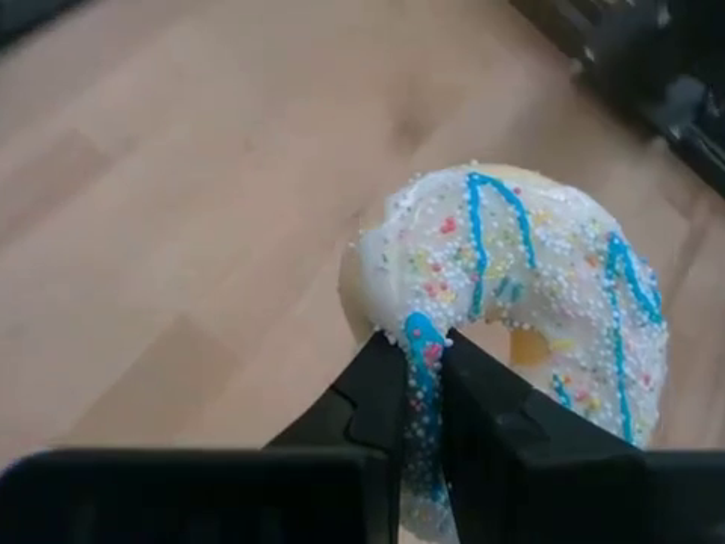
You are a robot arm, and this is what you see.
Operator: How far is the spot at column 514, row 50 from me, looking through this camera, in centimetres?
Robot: 45 cm
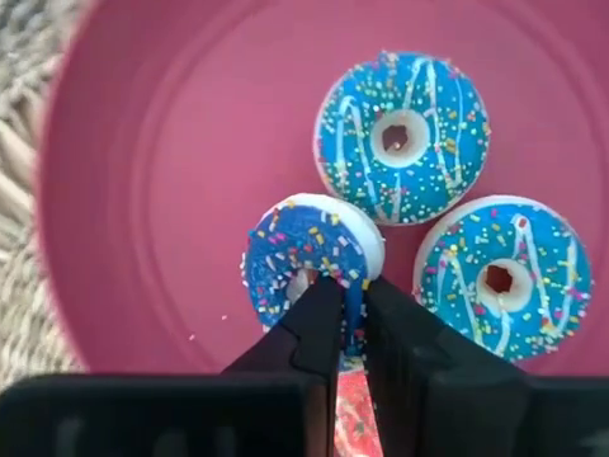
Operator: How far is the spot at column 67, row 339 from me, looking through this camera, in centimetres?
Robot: 13 cm
